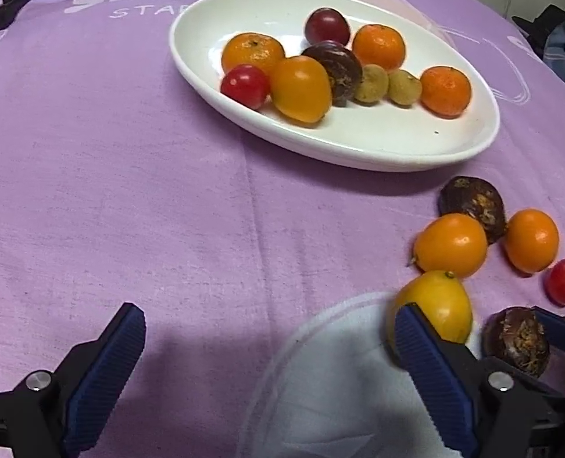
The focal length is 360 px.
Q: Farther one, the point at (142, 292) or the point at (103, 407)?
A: Farther: the point at (142, 292)
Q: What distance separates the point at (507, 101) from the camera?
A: 29.2 cm from the camera.
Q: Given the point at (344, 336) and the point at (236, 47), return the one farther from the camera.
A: It would be the point at (236, 47).
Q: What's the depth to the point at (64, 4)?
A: The point at (64, 4) sits about 29.0 cm away.
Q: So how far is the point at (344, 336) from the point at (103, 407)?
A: Roughly 10.3 cm in a straight line.
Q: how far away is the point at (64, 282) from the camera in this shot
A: About 13.7 cm from the camera.
